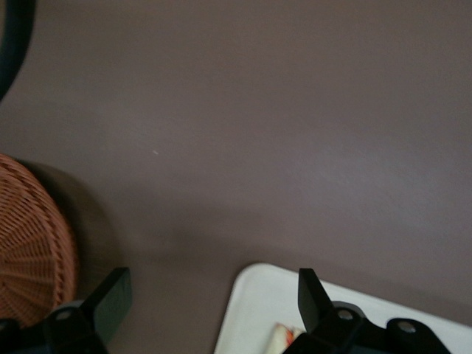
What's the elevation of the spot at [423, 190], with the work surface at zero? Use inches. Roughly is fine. 0
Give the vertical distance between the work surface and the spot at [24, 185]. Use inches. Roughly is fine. 2
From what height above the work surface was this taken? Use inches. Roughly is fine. 13
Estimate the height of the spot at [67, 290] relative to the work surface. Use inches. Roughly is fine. 2
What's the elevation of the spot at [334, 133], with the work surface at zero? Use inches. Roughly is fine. 0
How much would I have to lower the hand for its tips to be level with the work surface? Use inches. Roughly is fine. 7
